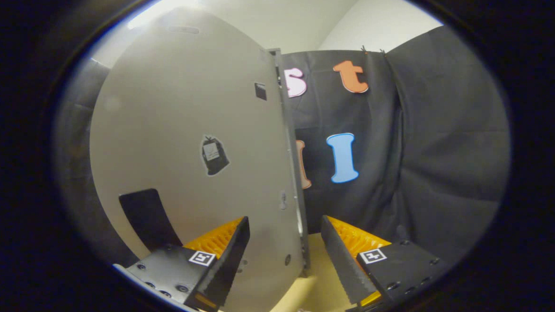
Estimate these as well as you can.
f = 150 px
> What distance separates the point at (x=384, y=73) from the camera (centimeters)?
~65.2 centimeters
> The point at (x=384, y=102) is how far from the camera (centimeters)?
~68.4 centimeters
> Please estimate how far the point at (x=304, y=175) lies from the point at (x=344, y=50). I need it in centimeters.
~97.2 centimeters
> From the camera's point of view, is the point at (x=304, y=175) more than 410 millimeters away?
Yes
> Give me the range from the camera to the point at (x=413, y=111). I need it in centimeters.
~57.8 centimeters
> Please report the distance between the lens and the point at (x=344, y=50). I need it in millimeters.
~704 millimeters
